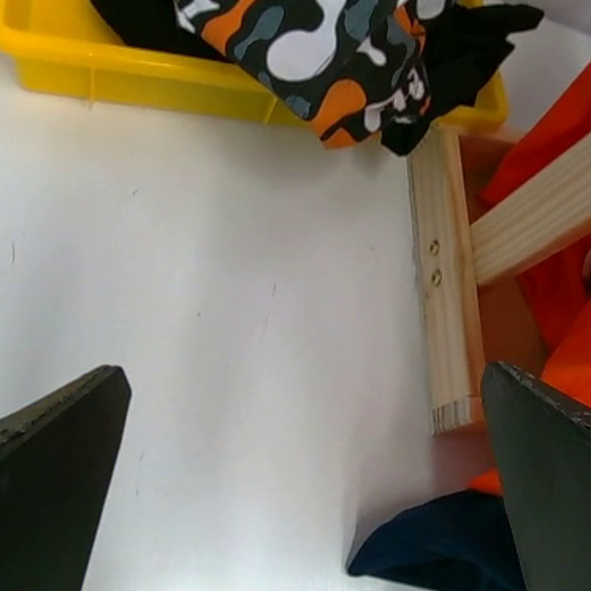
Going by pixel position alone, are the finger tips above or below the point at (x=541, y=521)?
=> The finger tips appear above the point at (x=541, y=521) in the image.
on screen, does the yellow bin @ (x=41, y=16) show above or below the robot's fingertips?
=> In the image, the yellow bin @ (x=41, y=16) is above the robot's fingertips.
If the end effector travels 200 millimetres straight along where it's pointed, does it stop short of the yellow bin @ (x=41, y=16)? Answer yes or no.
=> yes
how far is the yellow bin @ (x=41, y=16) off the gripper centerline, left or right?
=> Should be 19.0 centimetres left.
